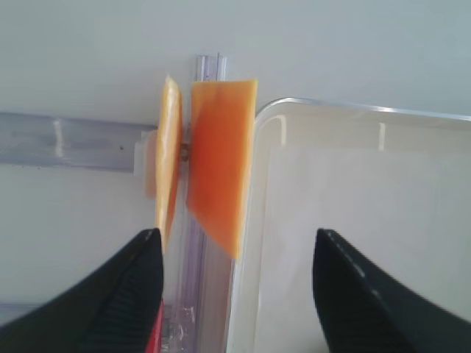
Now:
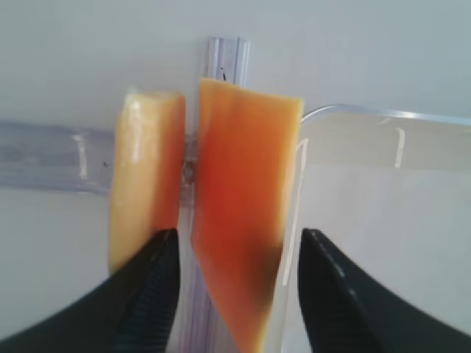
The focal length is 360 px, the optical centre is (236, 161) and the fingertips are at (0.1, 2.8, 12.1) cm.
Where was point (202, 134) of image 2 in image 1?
[194, 122]
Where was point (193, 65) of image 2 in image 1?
[187, 74]
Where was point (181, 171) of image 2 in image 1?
[180, 151]
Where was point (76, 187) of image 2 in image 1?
[104, 166]
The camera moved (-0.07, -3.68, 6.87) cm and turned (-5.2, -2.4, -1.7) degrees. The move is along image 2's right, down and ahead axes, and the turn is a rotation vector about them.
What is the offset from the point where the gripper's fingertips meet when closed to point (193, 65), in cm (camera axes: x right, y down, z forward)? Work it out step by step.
In image 1: (187, 74)
Lens distortion: small
Without the rotation = (187, 74) rotated by (5.2, 2.4, 1.7) degrees = (204, 38)
Shift in y = 38 - 65 = -27 px
Pixels from centre = 38 - 161 = -123 px
Depth = (focal length · move down - pixels from centre · move ahead) / shift = (360 · (-3.68) - (-123) · 6.87) / (-27) = (-1324.8 - (-845.01)) / (-27) = -479.79 / (-27) = 17.8 cm
Right of the camera = (x - centre x) · depth / focal length = (193 - 236) · 17.8 / 360 = -2.1 cm
Down from the camera = (y - centre y) · depth / focal length = (65 - 161) · 17.8 / 360 = -4.7 cm
Offset = (right, down, depth) - fingertips = (-2.1, -4.7, 17.8) - (0.1, 2.8, 12.1) = (-2.2, -7.5, 5.7) cm
Between the fingers? no
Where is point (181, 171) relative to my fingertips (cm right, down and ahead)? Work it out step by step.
In image 1: (180, 151)
Lens distortion: small
Without the rotation = (180, 151) rotated by (5.2, 2.4, 1.7) degrees = (196, 117)
Shift in y = 117 - 171 = -54 px
Pixels from centre = 117 - 161 = -44 px
Depth = (focal length · move down - pixels from centre · move ahead) / shift = (360 · (-3.68) - (-44) · 6.87) / (-54) = (-1324.8 - (-302.28)) / (-54) = -1022.52 / (-54) = 18.9 cm
Right of the camera = (x - centre x) · depth / focal length = (181 - 236) · 18.9 / 360 = -2.9 cm
Down from the camera = (y - centre y) · depth / focal length = (171 - 161) · 18.9 / 360 = 0.5 cm
Offset = (right, down, depth) - fingertips = (-2.9, 0.5, 18.9) - (0.1, 2.8, 12.1) = (-3.0, -2.3, 6.8) cm
Between the fingers? no
